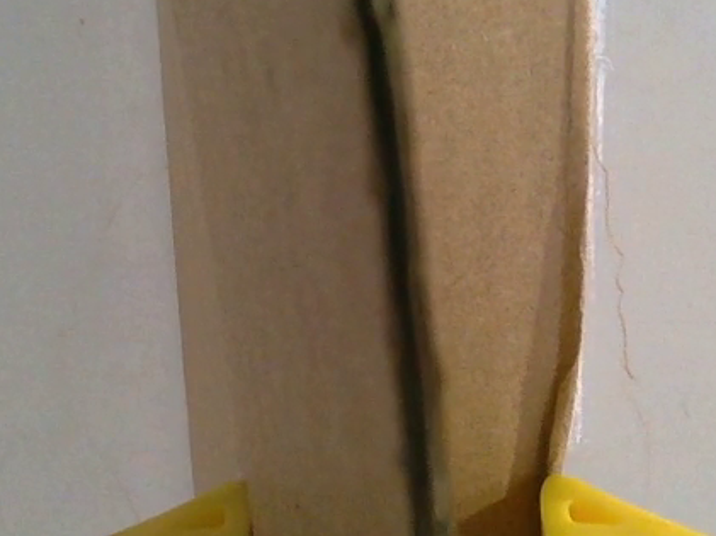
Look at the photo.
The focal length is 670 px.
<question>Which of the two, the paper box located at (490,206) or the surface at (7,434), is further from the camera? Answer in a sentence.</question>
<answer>Out of the paper box located at (490,206) and the surface at (7,434), the one further from the camera is the surface at (7,434).</answer>
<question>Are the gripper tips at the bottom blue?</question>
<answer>No, the gripper tips are yellow.</answer>
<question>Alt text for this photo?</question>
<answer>Brown cardboard between yellow gripper tips</answer>
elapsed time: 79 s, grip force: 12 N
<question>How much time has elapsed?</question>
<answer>79 s</answer>
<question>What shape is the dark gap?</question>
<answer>It is a long, narrow, slightly slanted strip.</answer>
